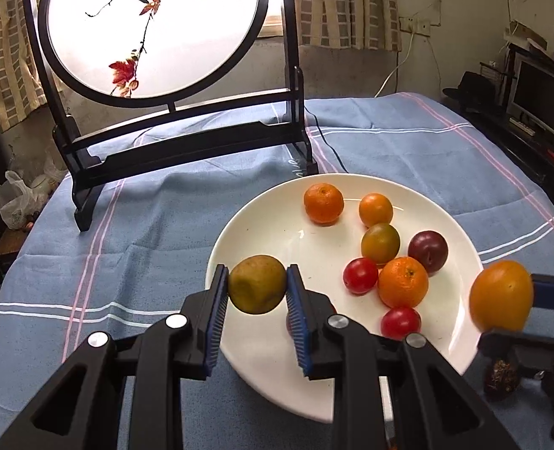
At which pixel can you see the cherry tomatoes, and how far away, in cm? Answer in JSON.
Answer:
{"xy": [360, 275], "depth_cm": 20.4}

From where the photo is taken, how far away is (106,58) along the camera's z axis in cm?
21.8

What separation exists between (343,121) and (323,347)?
48.0 centimetres

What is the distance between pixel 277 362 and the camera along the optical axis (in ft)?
0.573

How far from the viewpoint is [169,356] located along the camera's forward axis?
63mm

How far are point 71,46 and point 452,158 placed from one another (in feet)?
1.987

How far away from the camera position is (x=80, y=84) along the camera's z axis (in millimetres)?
220

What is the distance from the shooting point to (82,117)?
83.2 centimetres

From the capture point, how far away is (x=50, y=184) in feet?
2.652

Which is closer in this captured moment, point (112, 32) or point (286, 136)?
point (112, 32)

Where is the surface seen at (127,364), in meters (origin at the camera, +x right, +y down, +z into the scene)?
(-0.044, 0.044, 0.061)

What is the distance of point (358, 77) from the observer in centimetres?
94.7

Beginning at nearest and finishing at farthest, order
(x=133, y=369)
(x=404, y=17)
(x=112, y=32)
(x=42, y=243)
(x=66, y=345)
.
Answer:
1. (x=133, y=369)
2. (x=66, y=345)
3. (x=112, y=32)
4. (x=42, y=243)
5. (x=404, y=17)

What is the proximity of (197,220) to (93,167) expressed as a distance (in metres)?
0.203

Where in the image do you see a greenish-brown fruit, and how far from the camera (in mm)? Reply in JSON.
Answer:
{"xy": [256, 290], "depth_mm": 107}

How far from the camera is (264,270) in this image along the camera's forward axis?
111mm

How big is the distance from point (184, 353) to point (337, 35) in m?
0.917

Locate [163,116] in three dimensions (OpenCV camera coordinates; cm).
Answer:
(-14.9, -14.4, 29.9)
